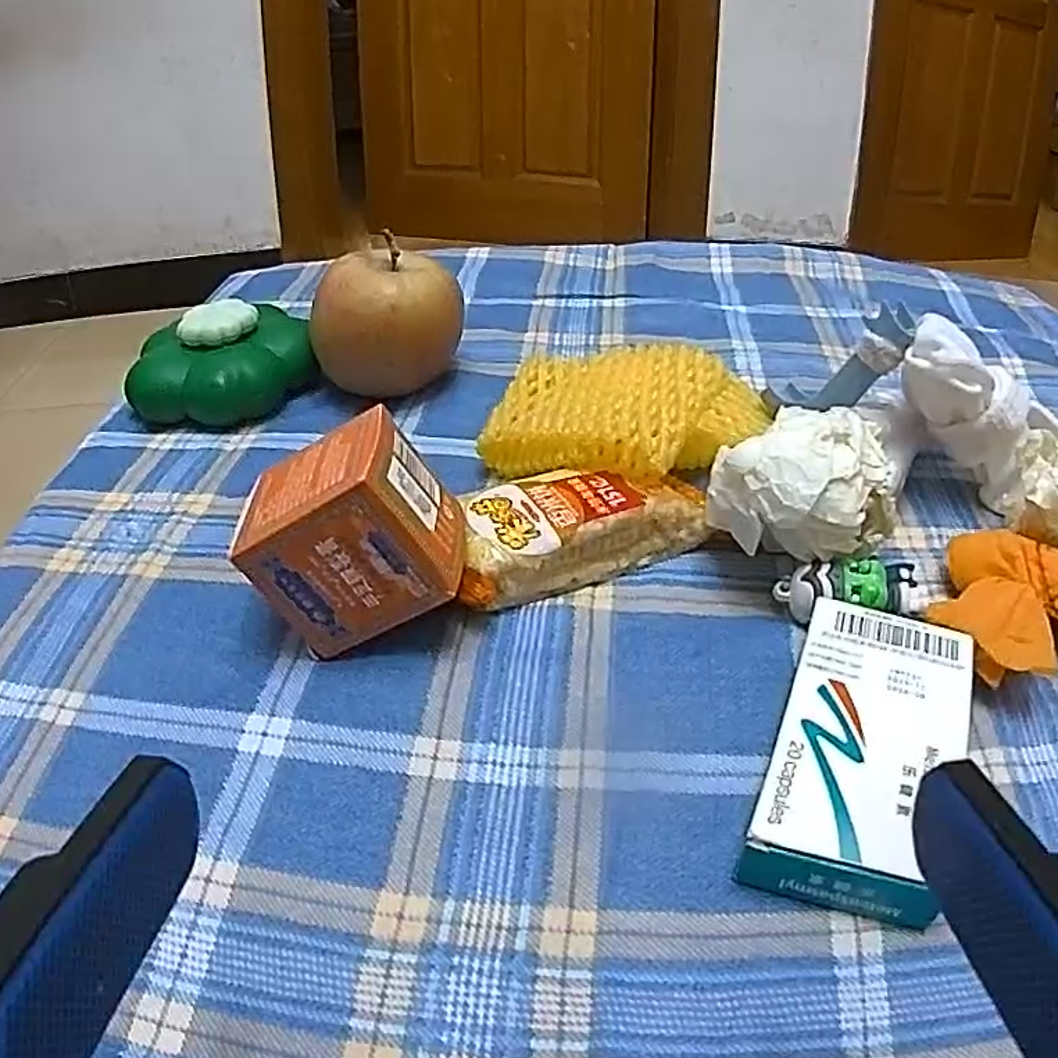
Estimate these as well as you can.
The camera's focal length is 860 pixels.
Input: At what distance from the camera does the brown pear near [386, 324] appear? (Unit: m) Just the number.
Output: 0.34
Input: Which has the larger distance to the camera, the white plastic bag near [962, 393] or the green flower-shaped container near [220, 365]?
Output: green flower-shaped container
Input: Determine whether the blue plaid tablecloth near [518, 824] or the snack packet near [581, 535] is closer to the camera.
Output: blue plaid tablecloth
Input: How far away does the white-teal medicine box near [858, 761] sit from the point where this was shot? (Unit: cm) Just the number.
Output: 19
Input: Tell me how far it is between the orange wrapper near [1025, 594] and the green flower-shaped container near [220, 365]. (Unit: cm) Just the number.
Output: 32
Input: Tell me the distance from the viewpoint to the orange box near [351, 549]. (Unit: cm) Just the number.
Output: 22
